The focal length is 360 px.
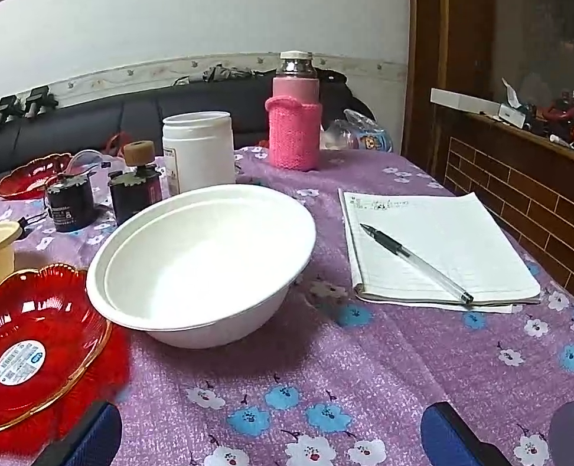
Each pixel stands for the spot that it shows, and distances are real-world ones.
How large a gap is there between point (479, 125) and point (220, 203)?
109.5cm

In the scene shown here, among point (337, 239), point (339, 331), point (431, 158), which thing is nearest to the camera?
point (339, 331)

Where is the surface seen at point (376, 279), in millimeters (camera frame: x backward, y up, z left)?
(-282, -36, -72)

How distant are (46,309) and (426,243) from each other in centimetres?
34.1

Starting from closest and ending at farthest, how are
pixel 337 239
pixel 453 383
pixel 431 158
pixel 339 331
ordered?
pixel 453 383 < pixel 339 331 < pixel 337 239 < pixel 431 158

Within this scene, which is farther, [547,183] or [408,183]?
[547,183]

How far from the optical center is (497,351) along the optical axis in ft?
0.707

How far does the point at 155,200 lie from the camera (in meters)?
0.379

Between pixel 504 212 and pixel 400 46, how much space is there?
46.48 inches

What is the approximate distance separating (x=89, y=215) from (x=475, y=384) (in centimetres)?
42.7

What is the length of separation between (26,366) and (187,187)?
27.1 cm

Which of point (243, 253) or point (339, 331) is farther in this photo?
point (243, 253)

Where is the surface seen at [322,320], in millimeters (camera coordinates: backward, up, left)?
(-238, -58, -24)

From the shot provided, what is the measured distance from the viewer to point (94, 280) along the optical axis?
0.667ft

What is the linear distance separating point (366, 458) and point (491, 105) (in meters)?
1.265

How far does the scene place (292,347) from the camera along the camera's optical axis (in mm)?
218

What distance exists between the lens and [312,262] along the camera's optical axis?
1.021ft

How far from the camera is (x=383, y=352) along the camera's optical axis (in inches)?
8.49

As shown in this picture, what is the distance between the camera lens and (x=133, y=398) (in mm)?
174

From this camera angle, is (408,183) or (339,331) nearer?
(339,331)

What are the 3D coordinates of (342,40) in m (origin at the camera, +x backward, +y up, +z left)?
(-1.618, 0.976, -0.278)

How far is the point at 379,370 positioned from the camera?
200 millimetres

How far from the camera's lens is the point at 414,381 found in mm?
193
